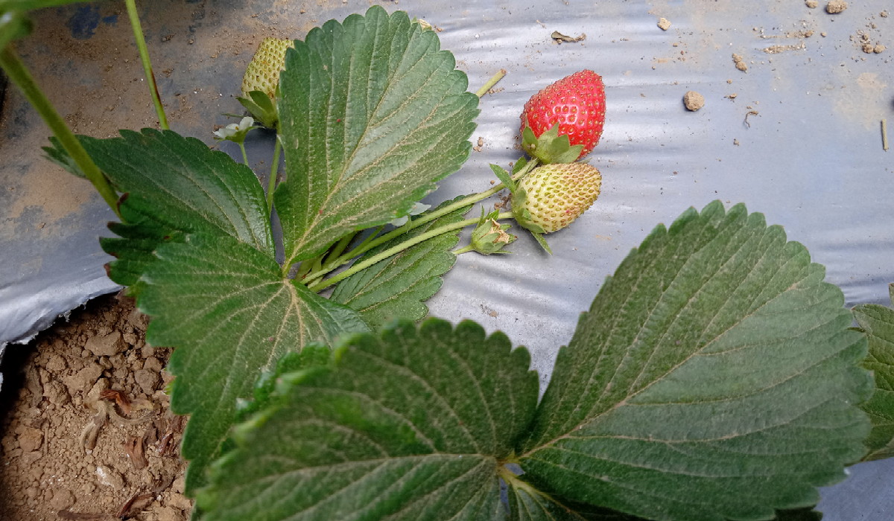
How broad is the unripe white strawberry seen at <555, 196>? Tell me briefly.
My estimate is 2 centimeters.
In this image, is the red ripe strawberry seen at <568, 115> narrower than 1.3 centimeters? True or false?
False.
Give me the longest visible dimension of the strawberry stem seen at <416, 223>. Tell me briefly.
Looks like 8 centimeters.
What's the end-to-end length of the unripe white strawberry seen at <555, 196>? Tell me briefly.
Roughly 3 centimeters.
